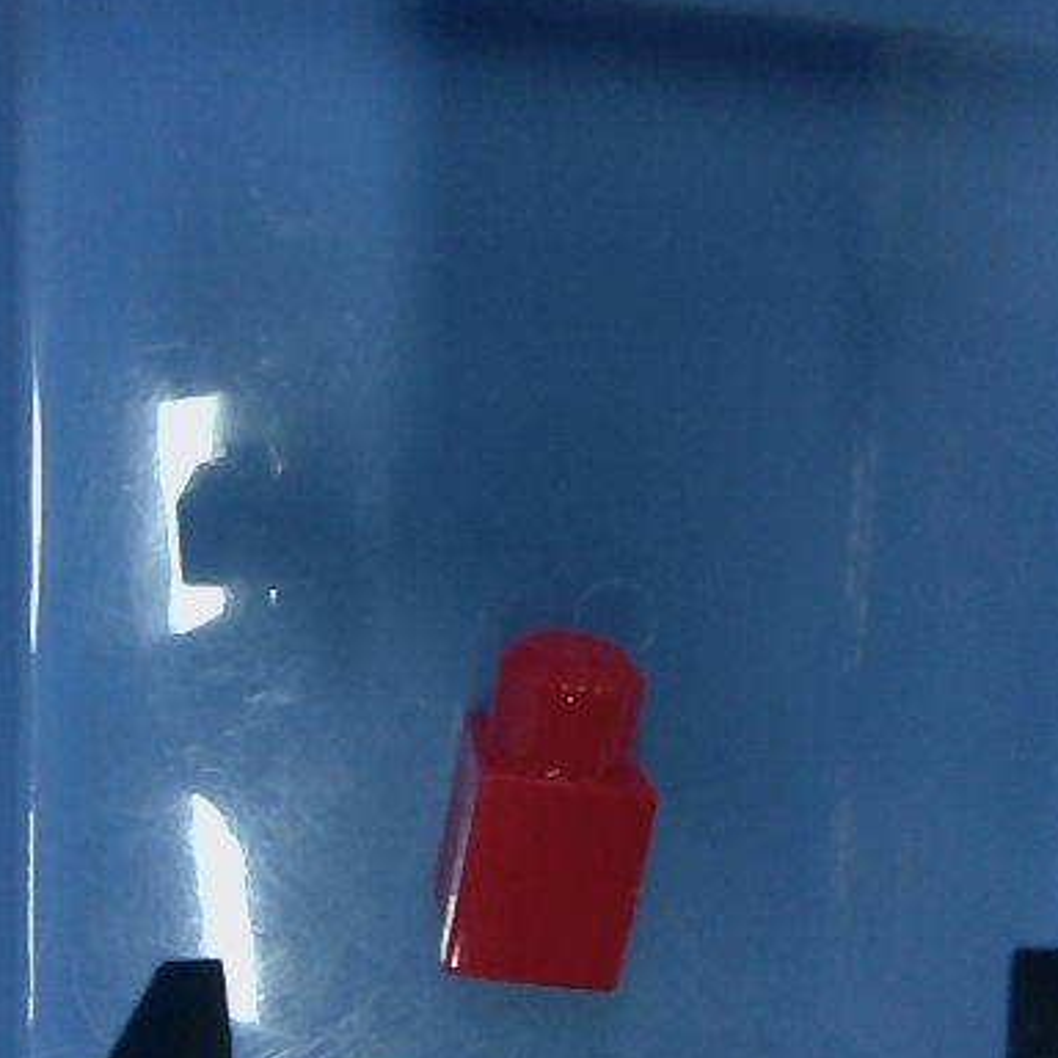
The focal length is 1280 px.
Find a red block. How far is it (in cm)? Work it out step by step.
Pixel: (555, 805)
Endpoints: (519, 981), (586, 637)
Apparent span = √((586 − 519)² + (981 − 637)²) = 350 px
Actual span ≈ 6.1 cm
Depth = focal length × actual span / apparent span = 1280 × 6.1 / 350 = 22.3 cm
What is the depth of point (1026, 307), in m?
0.239
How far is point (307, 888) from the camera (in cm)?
24.3
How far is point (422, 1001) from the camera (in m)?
0.251
